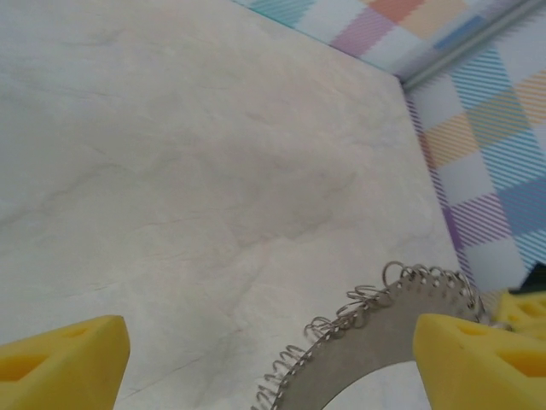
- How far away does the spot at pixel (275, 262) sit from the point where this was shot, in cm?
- 35.7 centimeters
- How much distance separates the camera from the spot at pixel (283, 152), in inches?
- 16.7 inches
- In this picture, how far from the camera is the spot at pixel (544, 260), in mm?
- 567 millimeters
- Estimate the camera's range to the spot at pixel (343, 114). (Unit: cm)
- 53.7 centimeters
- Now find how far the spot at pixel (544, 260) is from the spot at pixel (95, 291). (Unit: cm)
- 68.2 centimeters
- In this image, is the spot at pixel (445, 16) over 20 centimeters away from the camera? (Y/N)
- Y
